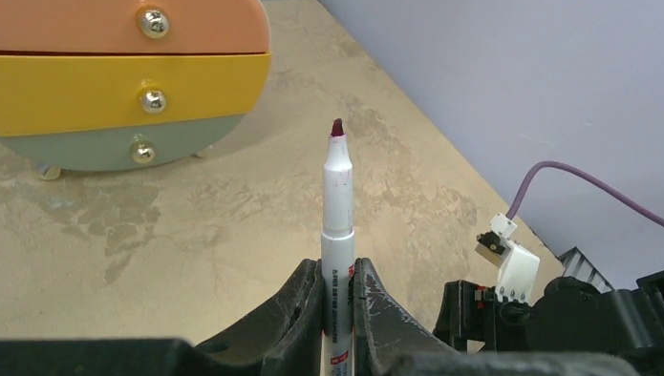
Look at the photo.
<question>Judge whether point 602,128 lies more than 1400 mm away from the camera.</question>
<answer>No</answer>
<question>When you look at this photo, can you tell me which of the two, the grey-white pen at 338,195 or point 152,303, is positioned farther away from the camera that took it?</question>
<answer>Point 152,303 is deeper.</answer>
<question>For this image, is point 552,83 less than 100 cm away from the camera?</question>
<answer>Yes</answer>
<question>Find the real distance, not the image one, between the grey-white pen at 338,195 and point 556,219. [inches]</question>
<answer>~28.3 in</answer>
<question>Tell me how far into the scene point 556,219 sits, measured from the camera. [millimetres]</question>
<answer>708 mm or so.</answer>
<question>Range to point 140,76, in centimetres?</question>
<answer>Somewhere near 34.8 cm.</answer>
